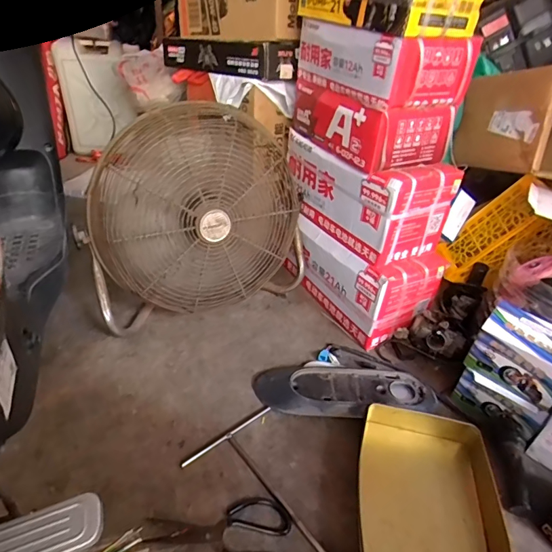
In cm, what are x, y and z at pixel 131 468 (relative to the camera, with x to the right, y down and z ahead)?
(-24.5, 32.6, 68.8)

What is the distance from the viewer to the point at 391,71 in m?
0.732

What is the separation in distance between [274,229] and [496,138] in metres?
0.563

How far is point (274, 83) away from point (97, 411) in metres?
0.844

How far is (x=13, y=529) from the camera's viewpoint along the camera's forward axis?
30.7 centimetres

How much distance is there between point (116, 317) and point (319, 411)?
535 mm

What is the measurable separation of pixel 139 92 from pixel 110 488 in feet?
4.326

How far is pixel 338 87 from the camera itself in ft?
2.830

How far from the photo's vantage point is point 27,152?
2.817 ft

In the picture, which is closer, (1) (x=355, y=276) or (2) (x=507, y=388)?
(2) (x=507, y=388)

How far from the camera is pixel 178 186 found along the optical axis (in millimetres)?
795

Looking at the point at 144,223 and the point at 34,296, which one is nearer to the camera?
the point at 34,296

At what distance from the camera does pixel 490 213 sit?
0.999m

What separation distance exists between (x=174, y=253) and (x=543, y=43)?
1400mm

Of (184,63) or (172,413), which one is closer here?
(172,413)

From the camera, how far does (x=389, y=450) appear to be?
2.485 feet

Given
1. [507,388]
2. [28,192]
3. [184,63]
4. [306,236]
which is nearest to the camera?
[507,388]

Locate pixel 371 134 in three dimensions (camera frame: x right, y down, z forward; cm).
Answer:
(18.9, -27.9, 80.3)

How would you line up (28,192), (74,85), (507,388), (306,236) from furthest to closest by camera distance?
(74,85) → (306,236) → (28,192) → (507,388)

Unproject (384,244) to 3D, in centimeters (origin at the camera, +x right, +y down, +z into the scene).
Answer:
(23.5, -6.8, 88.0)

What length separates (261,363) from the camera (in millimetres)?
916

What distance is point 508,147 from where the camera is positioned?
0.927 m

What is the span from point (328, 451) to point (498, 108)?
0.838 metres
